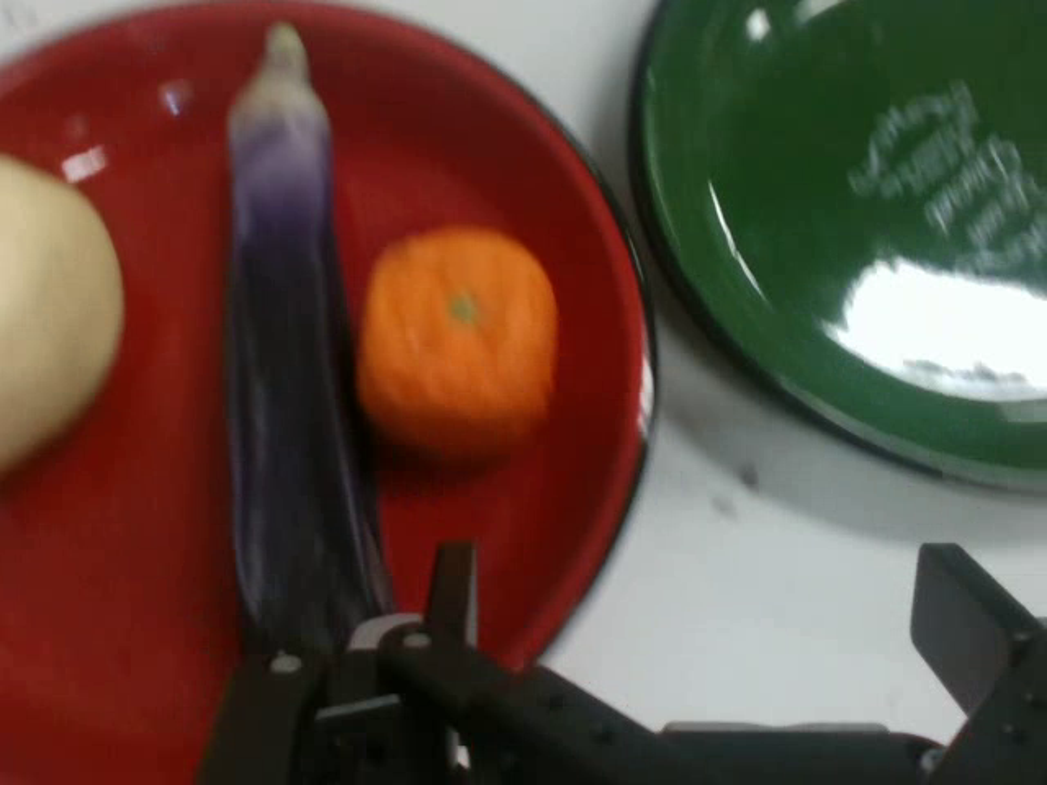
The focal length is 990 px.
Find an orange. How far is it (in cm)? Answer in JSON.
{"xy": [460, 336], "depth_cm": 24.9}
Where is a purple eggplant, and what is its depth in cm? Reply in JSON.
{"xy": [287, 411], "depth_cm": 25.7}
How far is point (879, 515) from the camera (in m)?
0.286
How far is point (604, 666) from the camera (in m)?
0.277
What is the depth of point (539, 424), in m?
0.273
